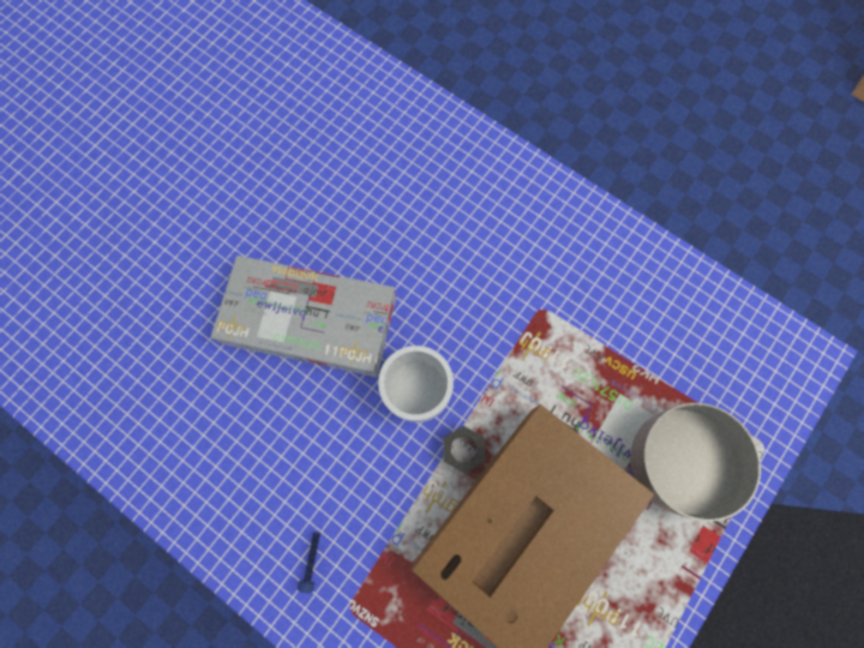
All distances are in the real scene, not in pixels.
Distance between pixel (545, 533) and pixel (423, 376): 18 cm
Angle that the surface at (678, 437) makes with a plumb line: 90°
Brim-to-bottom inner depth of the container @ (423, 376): 5 cm
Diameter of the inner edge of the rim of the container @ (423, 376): 6 cm
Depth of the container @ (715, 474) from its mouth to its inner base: 4 cm
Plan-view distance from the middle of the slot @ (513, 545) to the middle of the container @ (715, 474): 19 cm
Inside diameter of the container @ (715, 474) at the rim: 10 cm
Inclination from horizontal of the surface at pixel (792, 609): 90°
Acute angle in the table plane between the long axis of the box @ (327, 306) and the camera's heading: 76°
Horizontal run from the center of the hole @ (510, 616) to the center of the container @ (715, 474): 22 cm
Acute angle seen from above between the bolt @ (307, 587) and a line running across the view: 81°
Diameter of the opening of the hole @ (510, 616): 1 cm
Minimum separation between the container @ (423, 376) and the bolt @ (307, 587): 13 cm
